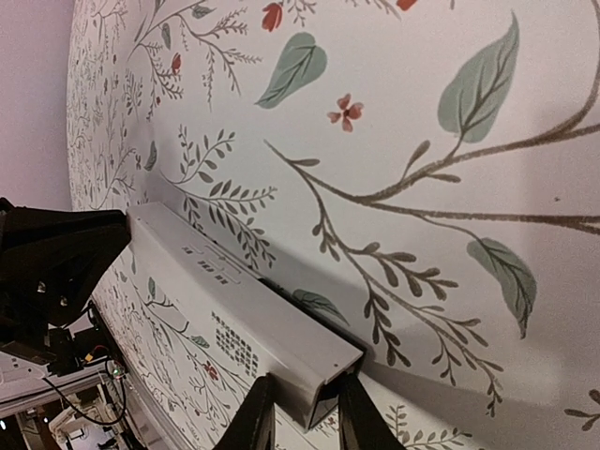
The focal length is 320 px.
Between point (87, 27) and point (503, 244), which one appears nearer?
point (503, 244)

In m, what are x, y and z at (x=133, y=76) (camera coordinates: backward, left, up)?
(-0.196, 0.124, 0.108)

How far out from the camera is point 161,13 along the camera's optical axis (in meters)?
0.16

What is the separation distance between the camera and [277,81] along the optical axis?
0.10 metres

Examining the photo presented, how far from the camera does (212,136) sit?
0.441 feet

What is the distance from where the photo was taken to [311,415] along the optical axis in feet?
0.28

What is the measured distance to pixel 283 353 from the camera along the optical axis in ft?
0.29

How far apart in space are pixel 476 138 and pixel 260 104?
2.99 inches

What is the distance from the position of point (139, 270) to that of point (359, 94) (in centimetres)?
24.4

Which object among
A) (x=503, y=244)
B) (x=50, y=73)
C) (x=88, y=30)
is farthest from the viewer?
(x=50, y=73)

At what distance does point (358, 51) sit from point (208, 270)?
3.77 inches

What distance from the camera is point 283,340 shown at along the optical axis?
0.09 meters

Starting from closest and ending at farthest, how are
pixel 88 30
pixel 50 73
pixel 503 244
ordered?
pixel 503 244 < pixel 88 30 < pixel 50 73

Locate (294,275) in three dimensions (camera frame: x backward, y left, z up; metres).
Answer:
(-0.114, 0.002, -0.019)

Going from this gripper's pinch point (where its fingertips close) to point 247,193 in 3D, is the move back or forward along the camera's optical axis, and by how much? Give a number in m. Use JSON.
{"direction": "forward", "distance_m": 0.031}

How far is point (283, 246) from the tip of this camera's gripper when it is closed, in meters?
0.05

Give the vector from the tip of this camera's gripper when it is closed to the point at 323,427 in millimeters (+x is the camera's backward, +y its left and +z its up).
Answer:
(-28, -9, -38)

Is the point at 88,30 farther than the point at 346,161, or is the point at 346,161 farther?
the point at 88,30

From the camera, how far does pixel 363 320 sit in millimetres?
96

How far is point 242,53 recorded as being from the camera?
112mm

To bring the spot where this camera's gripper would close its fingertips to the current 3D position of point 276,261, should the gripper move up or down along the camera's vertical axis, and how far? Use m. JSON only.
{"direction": "up", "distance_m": 0.038}

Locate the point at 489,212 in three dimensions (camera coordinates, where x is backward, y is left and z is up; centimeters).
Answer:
(-6.5, -4.3, 0.3)

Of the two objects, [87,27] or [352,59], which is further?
[87,27]

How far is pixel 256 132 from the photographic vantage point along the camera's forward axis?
0.375ft

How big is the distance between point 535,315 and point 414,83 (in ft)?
0.21

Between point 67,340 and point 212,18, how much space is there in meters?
0.59

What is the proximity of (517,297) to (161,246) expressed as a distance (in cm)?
13.6
